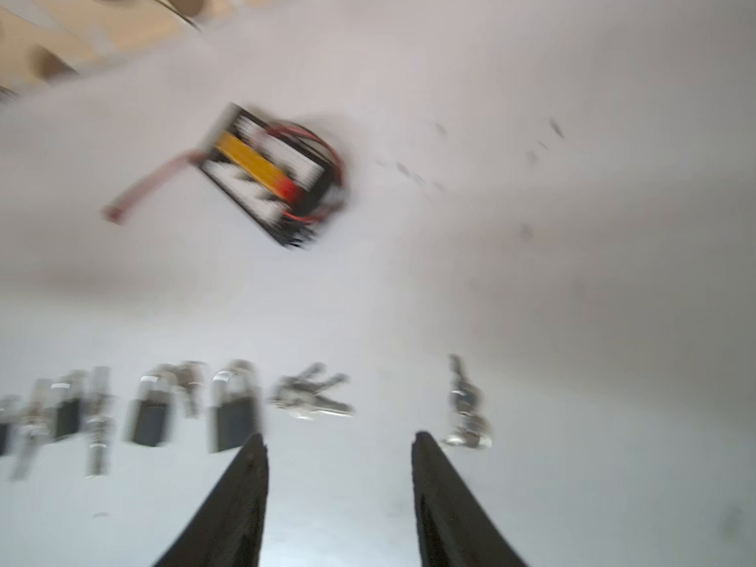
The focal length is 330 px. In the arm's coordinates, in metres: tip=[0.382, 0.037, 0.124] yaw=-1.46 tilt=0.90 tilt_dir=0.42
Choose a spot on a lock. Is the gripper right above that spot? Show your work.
Lock: pixel (237, 416)
Spot straight below the gripper: (408, 427)
Error right in the picture: about -0.122 m
Error up in the picture: about 0.005 m
Picture right, in the arm's axes = (cos(yaw), sin(yaw)) = (cos(-1.46), sin(-1.46)) = (0.111, -0.994)
Picture up, in the arm's axes = (-sin(yaw), cos(yaw)) = (0.994, 0.111)
Move = error right * picture right + error up * picture up = -0.122 * (0.111, -0.994) + 0.005 * (0.994, 0.111) = (-0.009, 0.122) m
New position = tip + move = (0.382, 0.037) + (-0.009, 0.122) = (0.373, 0.159) m
Length of the move = sqrt((-0.009)^2 + 0.122^2) = 0.122 m
Lined up (within 0.02 m)? 0.122 >= 0.02, so no
